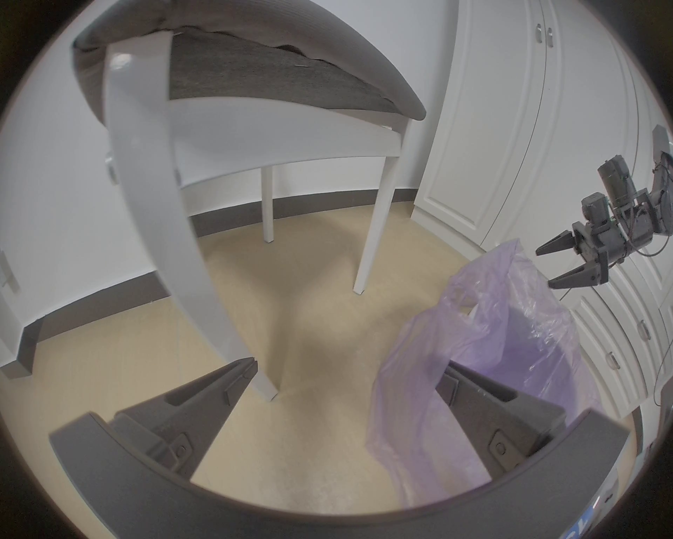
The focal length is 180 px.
Comparing the surface at [376, 173] and the surface at [270, 178], the more distant object is the surface at [376, 173].
The camera sees the surface at [302, 267] at a depth of 55.3 centimetres.
The estimated distance from the surface at [270, 178] to the surface at [243, 363] is 53.4 centimetres.
